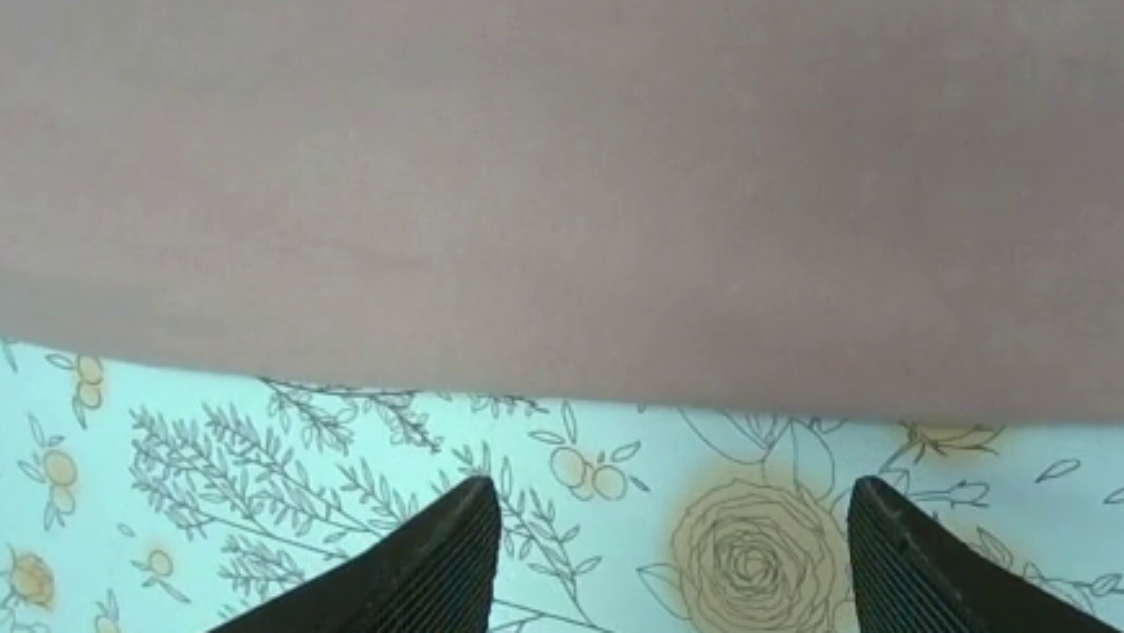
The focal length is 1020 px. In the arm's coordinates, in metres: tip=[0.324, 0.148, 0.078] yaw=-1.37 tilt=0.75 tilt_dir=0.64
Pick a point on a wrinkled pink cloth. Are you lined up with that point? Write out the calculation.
Wrinkled pink cloth: pixel (957, 78)
Spot straight below the gripper: (792, 400)
Offset right in the picture ≈ 0.029 m
Offset up in the picture ≈ 0.062 m
Picture right, in the arm's axes = (cos(yaw), sin(yaw)) = (cos(-1.37), sin(-1.37)) = (0.199, -0.980)
Picture up, in the arm's axes = (-sin(yaw), cos(yaw)) = (0.980, 0.199)
Move = offset right × picture right + offset up × picture up = 0.029 × (0.199, -0.980) + 0.062 × (0.980, 0.199) = (0.067, -0.016) m
Goal = tip + move = (0.324, 0.148) + (0.067, -0.016) = (0.391, 0.132) m
Length of the move = √(0.067² + (-0.016)²) = 0.069 m
Lined up (within 0.02 m)? 0.069 ≥ 0.02, so no
